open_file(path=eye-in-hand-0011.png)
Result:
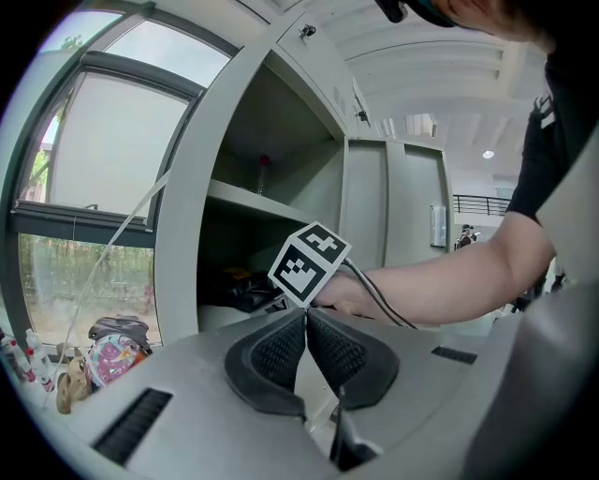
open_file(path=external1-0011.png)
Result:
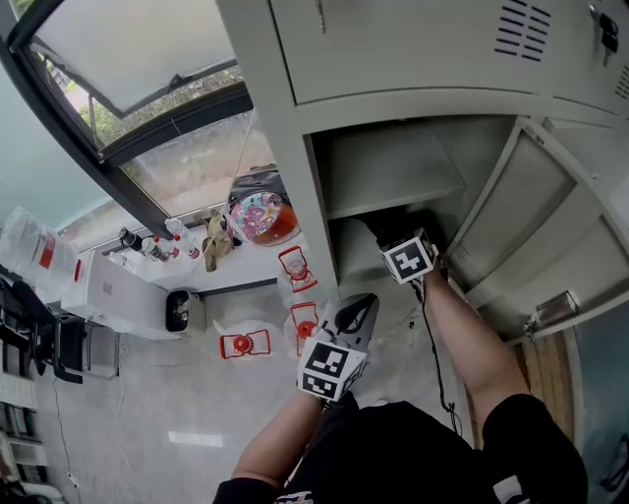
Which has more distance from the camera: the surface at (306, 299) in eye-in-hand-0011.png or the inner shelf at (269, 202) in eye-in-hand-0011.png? the inner shelf at (269, 202) in eye-in-hand-0011.png
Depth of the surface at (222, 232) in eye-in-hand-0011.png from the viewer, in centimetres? about 46.7 centimeters
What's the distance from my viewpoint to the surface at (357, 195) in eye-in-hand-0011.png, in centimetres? about 28.7 centimeters
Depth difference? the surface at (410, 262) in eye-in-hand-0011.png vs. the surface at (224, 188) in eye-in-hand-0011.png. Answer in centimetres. about 9.3 centimeters
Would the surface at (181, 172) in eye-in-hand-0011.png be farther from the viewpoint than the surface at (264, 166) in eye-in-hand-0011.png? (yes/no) no
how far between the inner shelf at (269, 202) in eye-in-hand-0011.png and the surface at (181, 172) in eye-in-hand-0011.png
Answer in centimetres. about 13.6 centimeters
